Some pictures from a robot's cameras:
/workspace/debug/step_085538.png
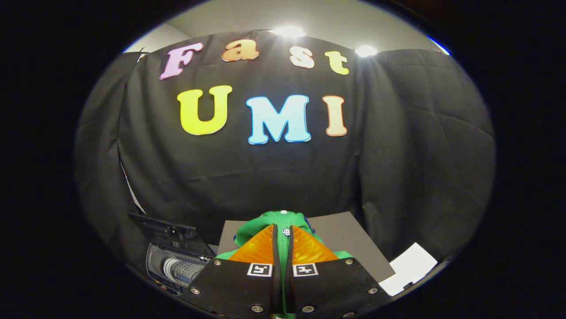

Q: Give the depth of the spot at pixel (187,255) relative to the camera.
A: about 369 millimeters
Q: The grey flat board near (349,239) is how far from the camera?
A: about 306 millimeters
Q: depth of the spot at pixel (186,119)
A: about 620 millimeters
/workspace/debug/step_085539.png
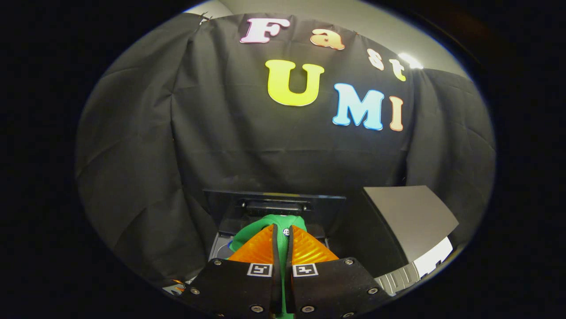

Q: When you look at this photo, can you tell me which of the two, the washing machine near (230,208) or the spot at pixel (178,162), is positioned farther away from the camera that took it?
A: the spot at pixel (178,162)
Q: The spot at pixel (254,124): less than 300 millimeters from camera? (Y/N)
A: N
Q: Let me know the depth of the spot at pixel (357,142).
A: about 837 millimeters
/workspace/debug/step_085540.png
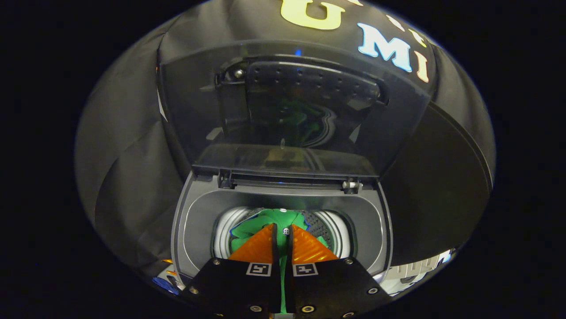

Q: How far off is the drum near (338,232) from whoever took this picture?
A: about 241 millimeters
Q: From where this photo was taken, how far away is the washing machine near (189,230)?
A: about 161 millimeters
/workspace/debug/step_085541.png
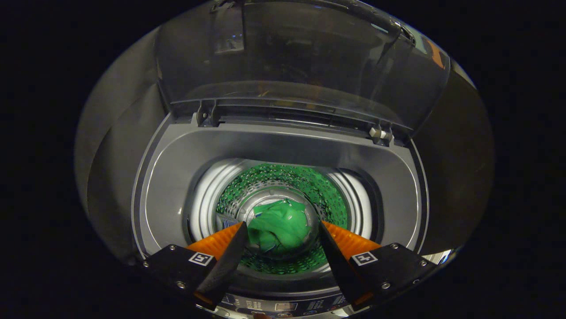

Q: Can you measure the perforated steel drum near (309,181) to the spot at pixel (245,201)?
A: about 89 millimeters
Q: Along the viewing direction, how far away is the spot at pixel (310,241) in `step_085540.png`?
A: about 104 millimeters
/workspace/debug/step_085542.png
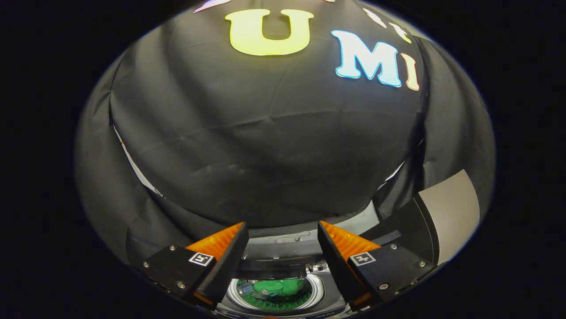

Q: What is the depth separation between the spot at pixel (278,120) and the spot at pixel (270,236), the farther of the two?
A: about 423 millimeters
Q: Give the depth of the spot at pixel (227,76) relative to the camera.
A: about 344 millimeters
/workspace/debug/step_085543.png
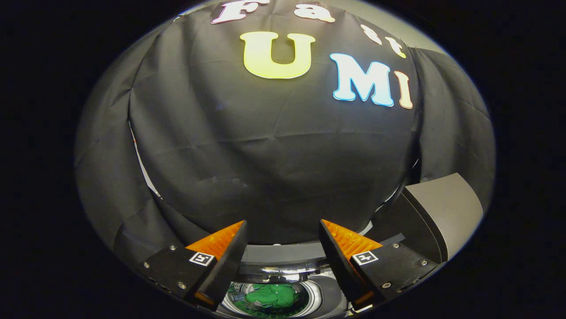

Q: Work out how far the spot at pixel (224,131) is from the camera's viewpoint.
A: about 501 millimeters
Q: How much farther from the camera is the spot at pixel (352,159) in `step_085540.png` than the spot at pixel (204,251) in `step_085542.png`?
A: 129 millimeters
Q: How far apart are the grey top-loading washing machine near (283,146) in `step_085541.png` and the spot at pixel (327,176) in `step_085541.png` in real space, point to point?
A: about 81 millimeters
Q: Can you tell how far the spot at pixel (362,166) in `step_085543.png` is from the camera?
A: about 743 millimeters
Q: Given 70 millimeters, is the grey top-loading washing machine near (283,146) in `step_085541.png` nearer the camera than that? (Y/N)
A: N
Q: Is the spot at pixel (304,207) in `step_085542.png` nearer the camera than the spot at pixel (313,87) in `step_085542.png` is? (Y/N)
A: N
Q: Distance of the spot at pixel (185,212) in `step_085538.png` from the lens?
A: about 732 millimeters
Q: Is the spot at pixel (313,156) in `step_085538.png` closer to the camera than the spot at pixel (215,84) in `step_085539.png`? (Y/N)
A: N
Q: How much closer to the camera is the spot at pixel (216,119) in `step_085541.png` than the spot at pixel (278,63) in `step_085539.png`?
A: 431 millimeters
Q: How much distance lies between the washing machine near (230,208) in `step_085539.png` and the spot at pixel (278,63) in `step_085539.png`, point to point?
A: about 783 millimeters
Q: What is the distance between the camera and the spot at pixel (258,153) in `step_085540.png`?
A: about 198 millimeters
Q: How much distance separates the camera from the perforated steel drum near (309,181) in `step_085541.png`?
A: about 187 millimeters
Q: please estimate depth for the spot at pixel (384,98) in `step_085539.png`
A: about 722 millimeters
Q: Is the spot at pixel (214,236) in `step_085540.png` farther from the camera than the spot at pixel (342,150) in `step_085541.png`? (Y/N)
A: Y
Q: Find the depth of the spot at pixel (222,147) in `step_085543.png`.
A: about 526 millimeters
